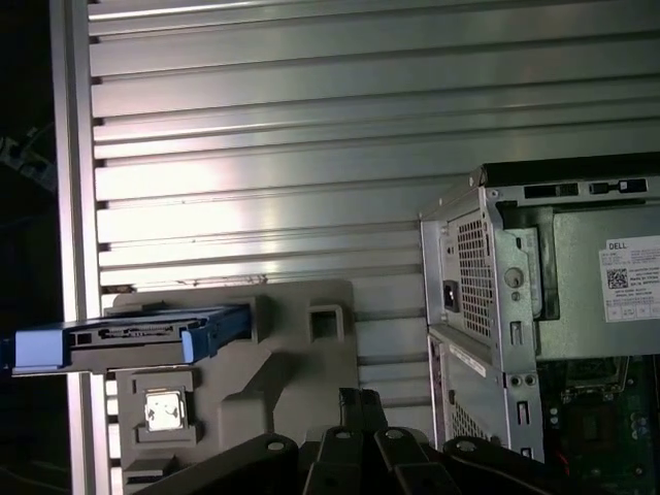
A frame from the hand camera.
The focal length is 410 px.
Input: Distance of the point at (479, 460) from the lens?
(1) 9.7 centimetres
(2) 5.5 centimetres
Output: (1)
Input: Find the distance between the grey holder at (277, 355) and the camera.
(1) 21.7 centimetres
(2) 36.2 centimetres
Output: (2)
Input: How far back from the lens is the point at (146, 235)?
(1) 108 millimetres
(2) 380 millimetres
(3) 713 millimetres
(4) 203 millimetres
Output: (2)
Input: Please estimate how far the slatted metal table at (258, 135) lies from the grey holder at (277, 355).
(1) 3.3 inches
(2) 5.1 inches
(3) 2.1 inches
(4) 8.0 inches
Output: (4)
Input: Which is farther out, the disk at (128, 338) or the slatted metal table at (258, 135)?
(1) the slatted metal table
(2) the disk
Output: (1)
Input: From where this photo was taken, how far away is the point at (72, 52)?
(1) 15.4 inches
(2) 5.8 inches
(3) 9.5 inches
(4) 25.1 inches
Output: (1)
